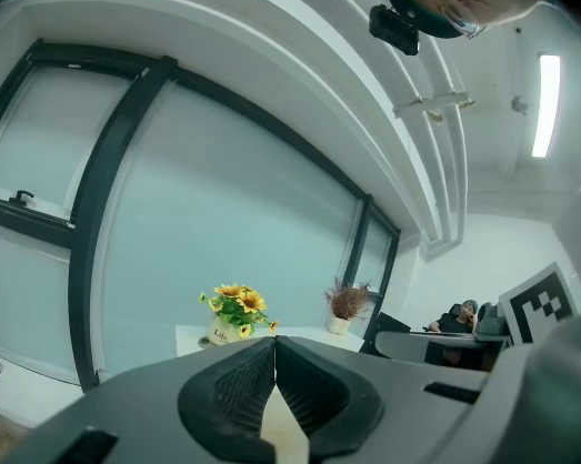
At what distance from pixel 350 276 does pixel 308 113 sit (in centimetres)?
120.1

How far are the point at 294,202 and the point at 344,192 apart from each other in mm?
548

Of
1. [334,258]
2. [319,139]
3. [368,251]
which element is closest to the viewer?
[319,139]

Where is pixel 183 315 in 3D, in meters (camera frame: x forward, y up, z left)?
(0.670, -0.407, 0.527)

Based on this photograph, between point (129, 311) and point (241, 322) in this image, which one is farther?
point (129, 311)

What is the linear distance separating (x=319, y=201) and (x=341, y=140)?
43.0cm

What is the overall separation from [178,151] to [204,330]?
763 mm

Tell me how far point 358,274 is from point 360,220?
0.528 metres

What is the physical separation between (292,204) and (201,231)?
0.564 meters

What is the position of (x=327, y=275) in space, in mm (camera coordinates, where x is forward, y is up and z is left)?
(1289, -344, -294)

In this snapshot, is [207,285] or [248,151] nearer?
[207,285]

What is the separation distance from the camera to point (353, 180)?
1.327 meters

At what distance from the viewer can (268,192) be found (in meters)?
0.949

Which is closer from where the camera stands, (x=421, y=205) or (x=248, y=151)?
(x=248, y=151)

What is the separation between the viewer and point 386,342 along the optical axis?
13.5 centimetres

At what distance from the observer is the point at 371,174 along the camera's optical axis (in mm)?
1166

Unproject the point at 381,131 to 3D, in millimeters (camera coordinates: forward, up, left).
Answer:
(1003, 686, -614)

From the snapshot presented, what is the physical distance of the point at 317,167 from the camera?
3.860 feet

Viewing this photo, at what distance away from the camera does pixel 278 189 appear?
98.7 centimetres

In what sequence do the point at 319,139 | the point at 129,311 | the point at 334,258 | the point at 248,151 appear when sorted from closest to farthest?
the point at 129,311 → the point at 248,151 → the point at 319,139 → the point at 334,258

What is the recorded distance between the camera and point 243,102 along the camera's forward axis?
777 millimetres

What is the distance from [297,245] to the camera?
1091 mm

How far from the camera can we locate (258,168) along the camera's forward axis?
90.4cm
